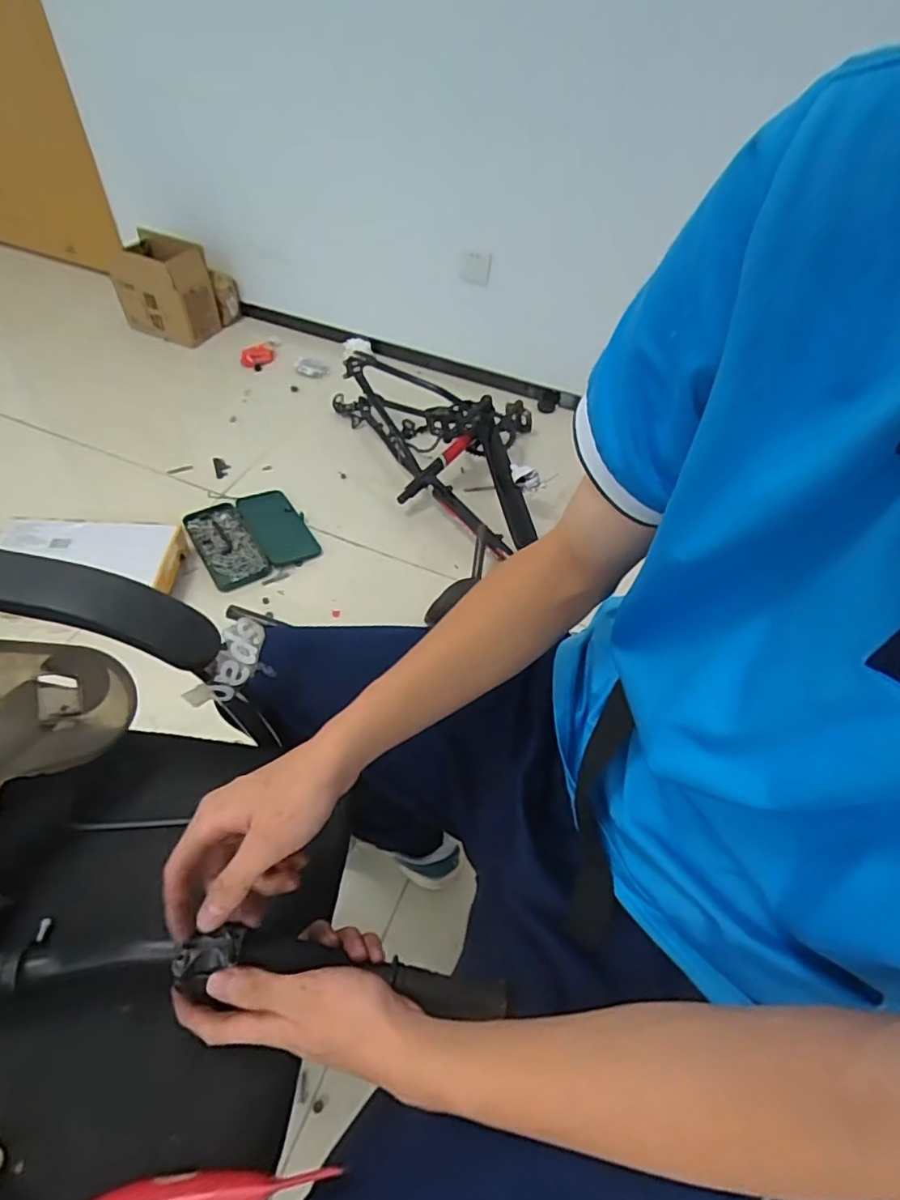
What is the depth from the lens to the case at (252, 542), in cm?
130.5
